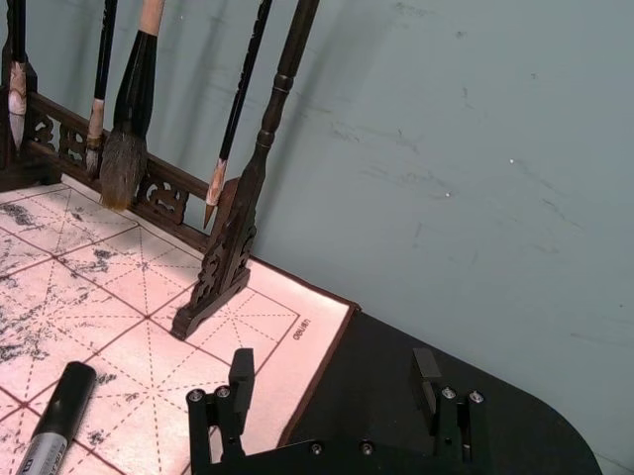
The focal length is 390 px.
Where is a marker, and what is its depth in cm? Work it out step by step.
Location: (54, 420)
Edge pixels: (42, 415), (77, 431)
Size in pixels = √((77 - 42)² + (431 - 415)²) = 38 px
Actual size ≈ 2.0 cm
Distance from the camera = focal length × actual size / size in pixels = 390 × 2.0 / 38 = 20.5 cm
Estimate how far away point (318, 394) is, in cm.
30.4
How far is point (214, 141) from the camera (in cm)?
42.7
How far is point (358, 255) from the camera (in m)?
0.421
